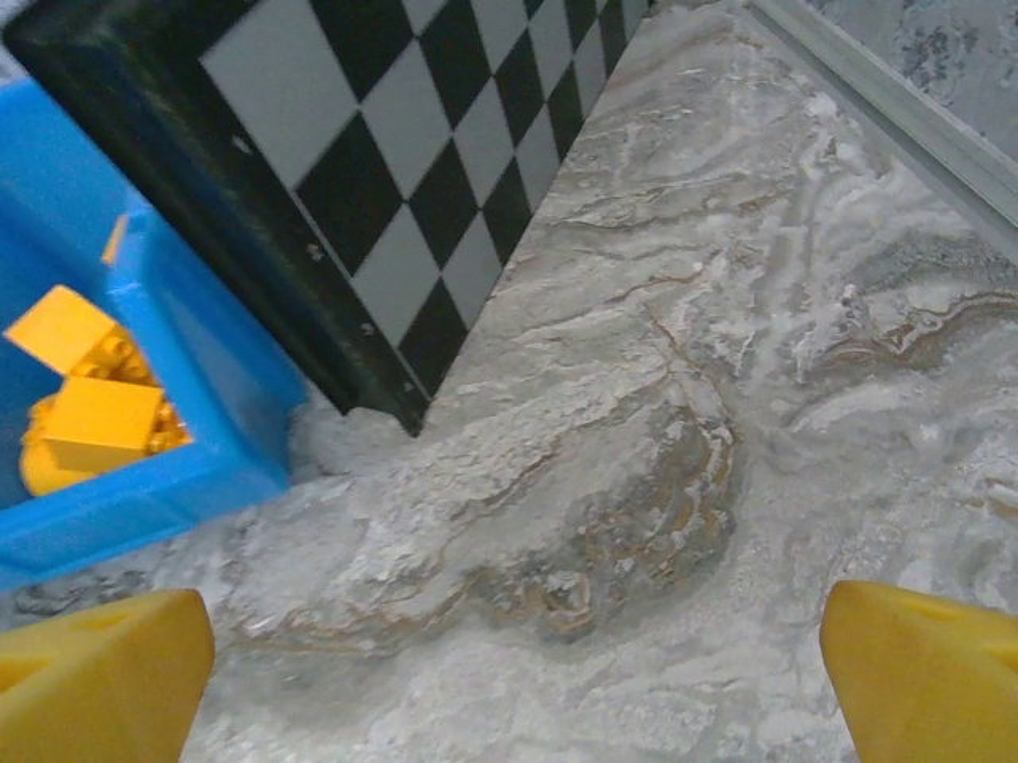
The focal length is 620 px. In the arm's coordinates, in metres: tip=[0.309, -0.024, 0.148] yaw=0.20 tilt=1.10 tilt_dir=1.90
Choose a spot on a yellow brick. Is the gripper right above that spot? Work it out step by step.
Yellow brick: pixel (101, 422)
Going straight down, the gripper lands at: (621, 728)
Gap right in the image ≈ -0.205 m
Gap up in the image ≈ 0.121 m
Image right, in the arm's axes = (cos(yaw), sin(yaw)) = (cos(0.20), sin(0.20)) = (0.980, 0.199)
Image up, in the arm's axes = (-sin(yaw), cos(yaw)) = (-0.199, 0.980)
Move = gap right × image right + gap up × image up = -0.205 × (0.980, 0.199) + 0.121 × (-0.199, 0.980) = (-0.225, 0.078) m
Goal = tip + move = (0.309, -0.024) + (-0.225, 0.078) = (0.084, 0.054) m
Distance to move = √((-0.225)² + 0.078²) = 0.238 m
Lined up (within 0.02 m)? 0.238 ≥ 0.02, so no
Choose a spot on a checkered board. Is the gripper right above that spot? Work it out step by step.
Checkered board: pixel (411, 126)
Going straight down, the gripper lands at: (621, 728)
Gap right in the image ≈ -0.042 m
Gap up in the image ≈ 0.182 m
Image right, in the arm's axes = (cos(yaw), sin(yaw)) = (cos(0.20), sin(0.20)) = (0.980, 0.199)
Image up, in the arm's axes = (-sin(yaw), cos(yaw)) = (-0.199, 0.980)
Move = gap right × image right + gap up × image up = -0.042 × (0.980, 0.199) + 0.182 × (-0.199, 0.980) = (-0.077, 0.170) m
Goal = tip + move = (0.309, -0.024) + (-0.077, 0.170) = (0.232, 0.146) m
Distance to move = √((-0.077)² + 0.170²) = 0.187 m
Lined up (within 0.02 m)? 0.187 ≥ 0.02, so no
